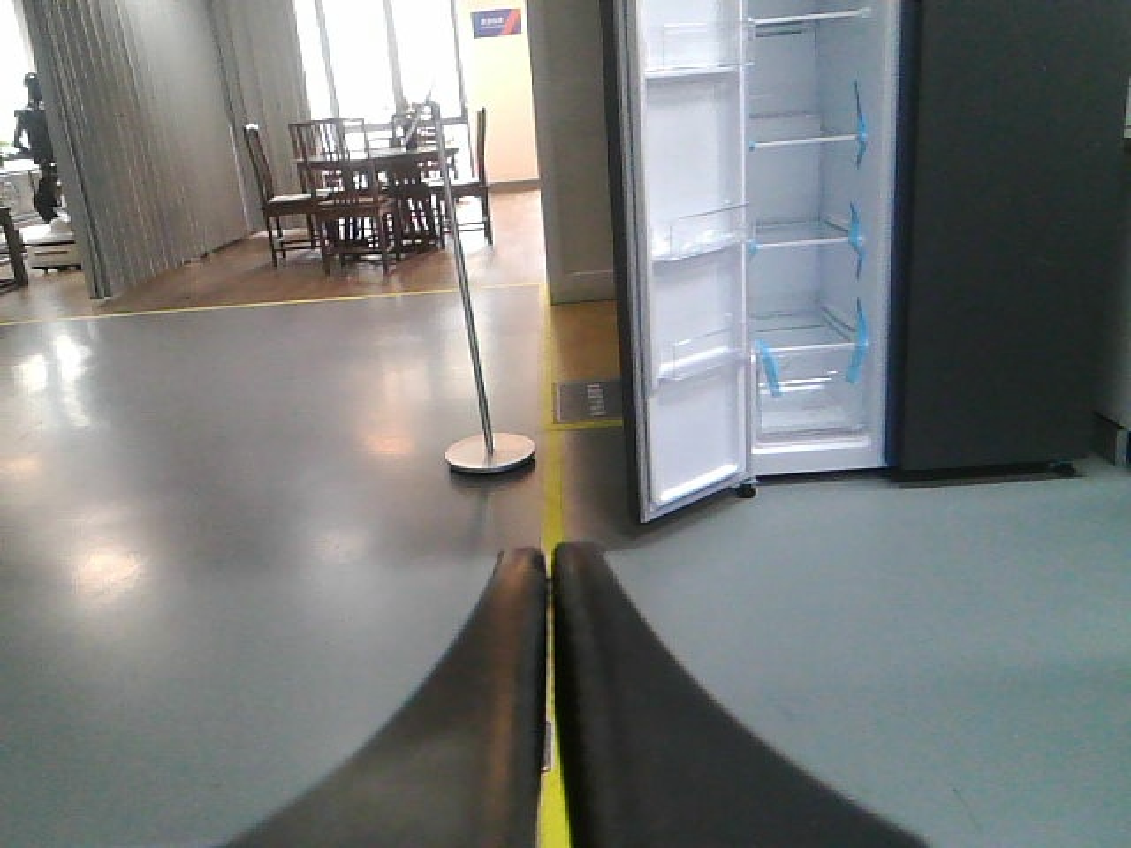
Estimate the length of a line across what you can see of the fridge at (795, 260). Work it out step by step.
Actual size ≈ 116.3 cm
Edge pixels: (615, 260), (1101, 260)
Size in pixels = 1101 − 615 = 486 px
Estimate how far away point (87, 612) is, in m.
2.00
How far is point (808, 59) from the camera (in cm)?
246.5
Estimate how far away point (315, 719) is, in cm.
156.1
